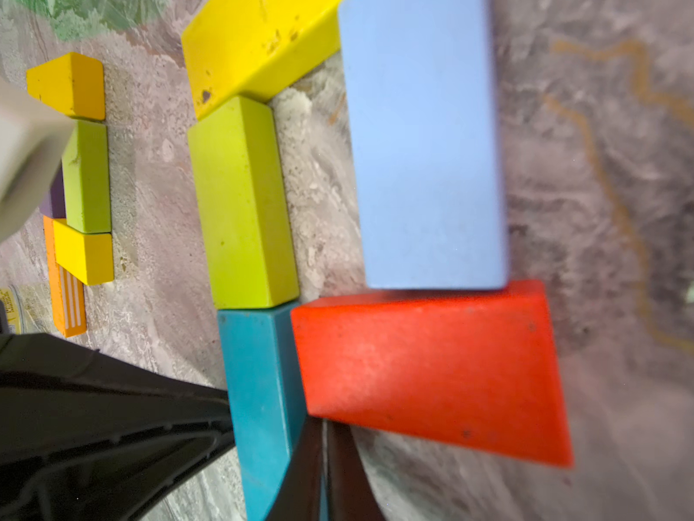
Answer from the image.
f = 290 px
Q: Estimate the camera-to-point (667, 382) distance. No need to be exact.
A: 59mm.
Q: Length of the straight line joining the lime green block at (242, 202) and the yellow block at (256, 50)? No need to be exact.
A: 39mm.
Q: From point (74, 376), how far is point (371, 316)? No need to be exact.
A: 93mm.
